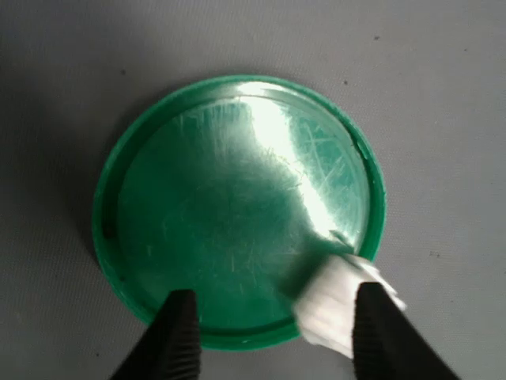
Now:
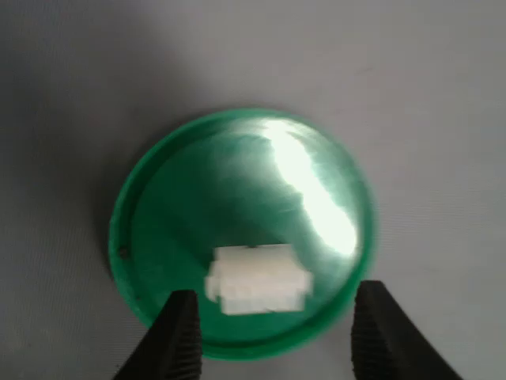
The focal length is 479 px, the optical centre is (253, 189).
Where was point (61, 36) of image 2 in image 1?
out of view
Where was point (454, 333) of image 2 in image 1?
[451, 319]
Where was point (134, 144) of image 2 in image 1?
[122, 111]
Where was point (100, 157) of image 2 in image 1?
[83, 124]
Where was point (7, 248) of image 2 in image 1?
out of view
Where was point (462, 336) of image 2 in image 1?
[459, 322]
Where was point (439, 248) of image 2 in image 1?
[442, 232]
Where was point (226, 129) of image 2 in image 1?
[225, 97]
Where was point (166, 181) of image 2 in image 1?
[157, 153]
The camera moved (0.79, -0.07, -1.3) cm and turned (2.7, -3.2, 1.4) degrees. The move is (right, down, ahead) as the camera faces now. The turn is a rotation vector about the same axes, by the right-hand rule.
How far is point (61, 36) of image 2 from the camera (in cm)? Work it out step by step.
In image 1: out of view, so can't triangulate
Depth by eye ≈ 14.2 cm
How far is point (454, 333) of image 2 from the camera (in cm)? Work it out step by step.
In image 1: (451, 319)
Lens distortion: small
Corrected for the turn = (451, 319) rotated by (-2.7, 3.2, -1.4) degrees = (490, 342)
Shift in x = 490 - 454 = 36 px
Pixels from centre = 490 - 253 = 237 px
Depth = (focal length × move right - pixels from centre × move ahead) / shift = (479 × 0.79 - 237 × (-1.3)) / 36 = (378.41 - (-308.1)) / 36 = 686.51 / 36 = 19.1 cm
